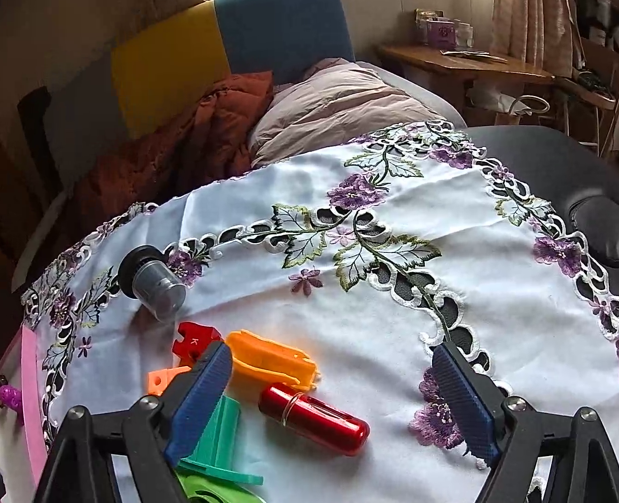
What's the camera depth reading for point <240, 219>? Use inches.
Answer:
12.7 inches.
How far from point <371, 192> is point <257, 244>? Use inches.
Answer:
5.3 inches.
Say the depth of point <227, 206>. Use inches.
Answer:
13.6 inches.
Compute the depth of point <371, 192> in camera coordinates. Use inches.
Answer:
12.1 inches.
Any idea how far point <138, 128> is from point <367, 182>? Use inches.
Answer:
31.6 inches.
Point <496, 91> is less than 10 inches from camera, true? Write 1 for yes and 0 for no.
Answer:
0
